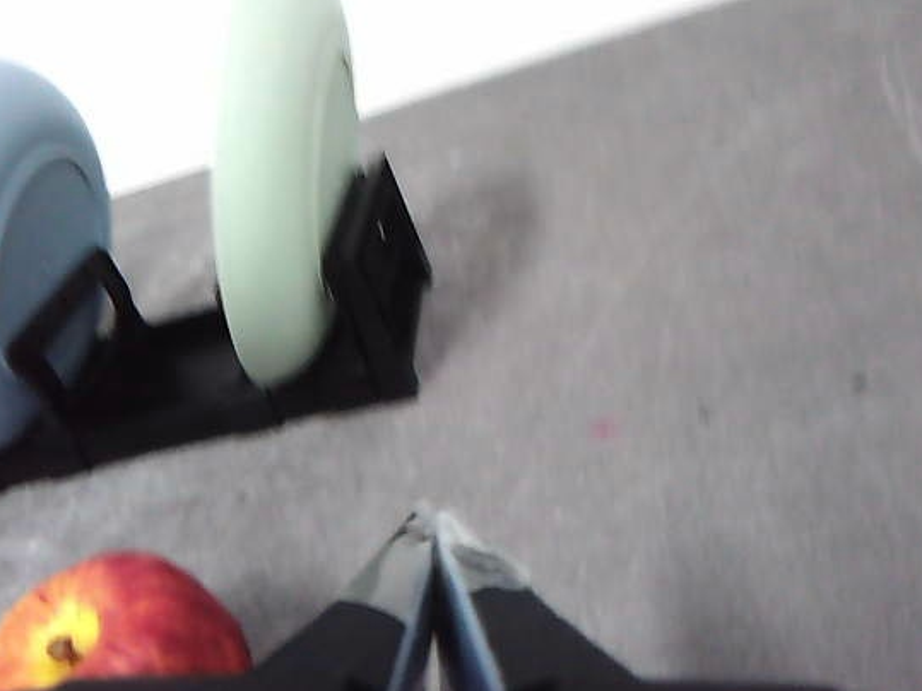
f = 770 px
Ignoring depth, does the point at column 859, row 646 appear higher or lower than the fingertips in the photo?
Lower.
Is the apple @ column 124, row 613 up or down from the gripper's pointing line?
Down.
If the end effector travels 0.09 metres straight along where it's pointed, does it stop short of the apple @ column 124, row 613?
No.
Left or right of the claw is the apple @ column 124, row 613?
left
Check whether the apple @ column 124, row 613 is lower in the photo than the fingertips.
Yes.
